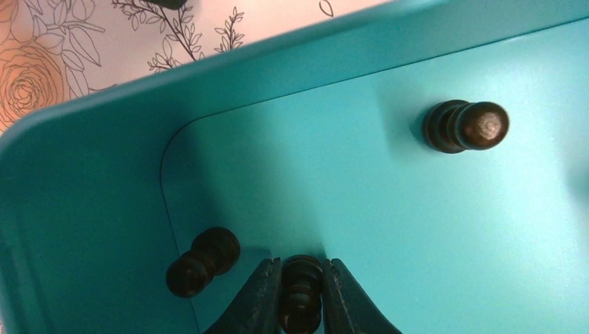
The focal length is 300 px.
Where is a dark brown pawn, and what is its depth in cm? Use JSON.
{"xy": [207, 261], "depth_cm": 8.8}
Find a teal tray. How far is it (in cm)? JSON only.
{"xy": [258, 142], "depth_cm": 10.2}
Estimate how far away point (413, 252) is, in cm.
9.8
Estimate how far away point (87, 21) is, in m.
0.110
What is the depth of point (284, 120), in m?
0.100
